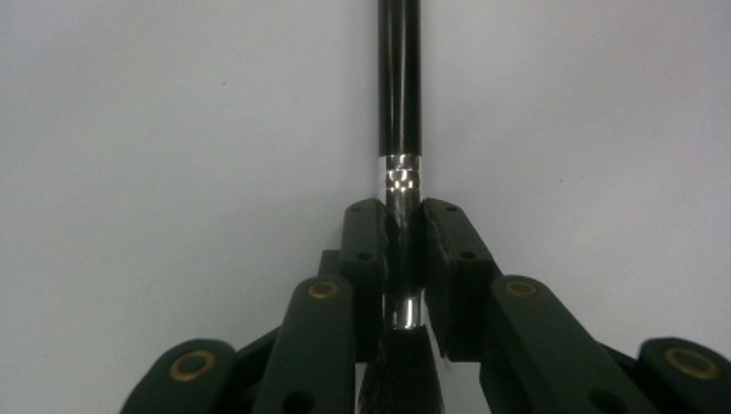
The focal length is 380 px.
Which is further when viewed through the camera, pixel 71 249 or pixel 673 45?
pixel 673 45

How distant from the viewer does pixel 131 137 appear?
102mm

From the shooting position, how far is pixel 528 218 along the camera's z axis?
12.2cm

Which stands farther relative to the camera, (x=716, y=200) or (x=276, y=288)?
(x=716, y=200)

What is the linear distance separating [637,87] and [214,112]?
0.139 meters

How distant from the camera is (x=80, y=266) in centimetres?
10.0

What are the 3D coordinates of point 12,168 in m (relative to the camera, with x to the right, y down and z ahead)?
(-0.092, -0.010, 0.097)

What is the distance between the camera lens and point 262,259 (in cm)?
10.8

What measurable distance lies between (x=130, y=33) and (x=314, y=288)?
0.090 meters

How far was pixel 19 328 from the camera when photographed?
0.097 m

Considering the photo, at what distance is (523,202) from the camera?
12.1cm

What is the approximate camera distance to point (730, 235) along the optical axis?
13.5 cm

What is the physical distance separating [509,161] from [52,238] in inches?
5.26

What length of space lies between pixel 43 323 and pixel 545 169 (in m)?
0.153

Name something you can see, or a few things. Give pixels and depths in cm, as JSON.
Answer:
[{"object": "black brush", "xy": [400, 95], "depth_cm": 8.5}]

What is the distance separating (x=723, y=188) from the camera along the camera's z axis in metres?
0.134

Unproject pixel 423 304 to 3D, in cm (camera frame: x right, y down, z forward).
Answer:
(1.4, 2.3, 9.0)

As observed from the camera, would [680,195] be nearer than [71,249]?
No
